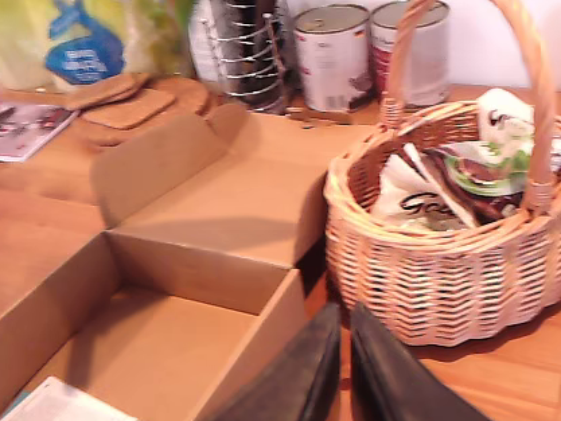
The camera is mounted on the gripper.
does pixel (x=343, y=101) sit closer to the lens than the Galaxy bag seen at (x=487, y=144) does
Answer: no
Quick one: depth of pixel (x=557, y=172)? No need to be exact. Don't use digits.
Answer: forty-five centimetres
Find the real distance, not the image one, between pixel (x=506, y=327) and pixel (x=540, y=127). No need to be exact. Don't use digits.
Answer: nineteen centimetres
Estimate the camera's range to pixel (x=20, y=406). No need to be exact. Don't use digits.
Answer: fifty centimetres
